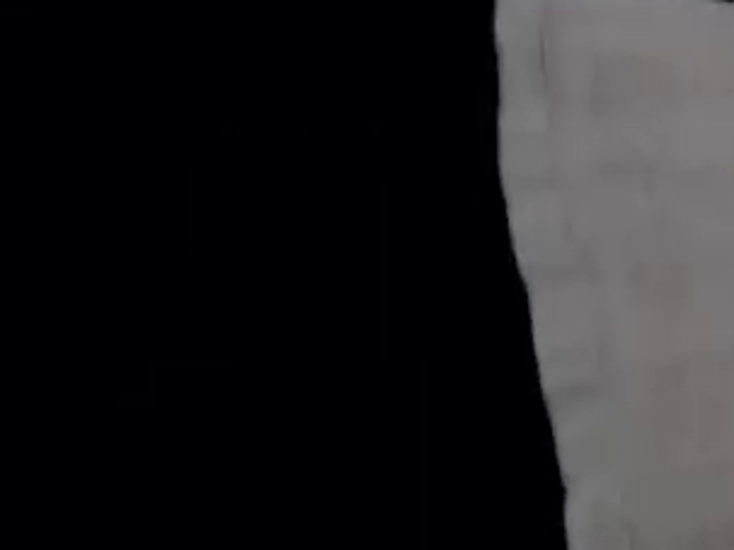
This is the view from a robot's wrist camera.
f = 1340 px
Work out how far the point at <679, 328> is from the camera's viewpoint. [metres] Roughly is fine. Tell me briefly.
0.30 meters, roughly.

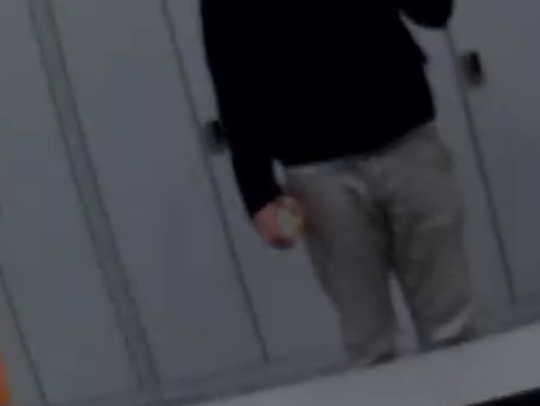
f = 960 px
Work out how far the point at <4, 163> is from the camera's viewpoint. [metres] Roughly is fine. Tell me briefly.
3.71 meters, roughly.

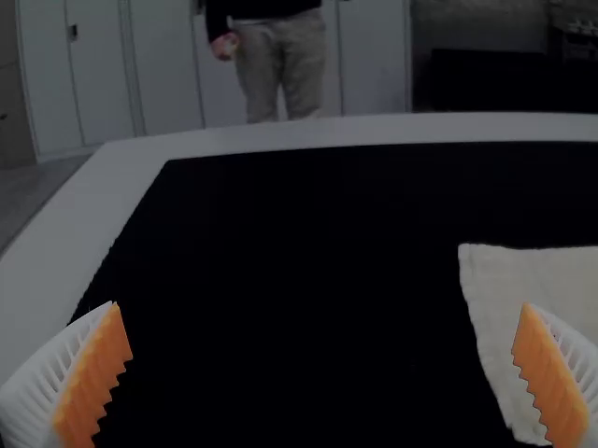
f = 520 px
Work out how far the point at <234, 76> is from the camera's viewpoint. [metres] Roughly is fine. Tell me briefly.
3.34 meters, roughly.

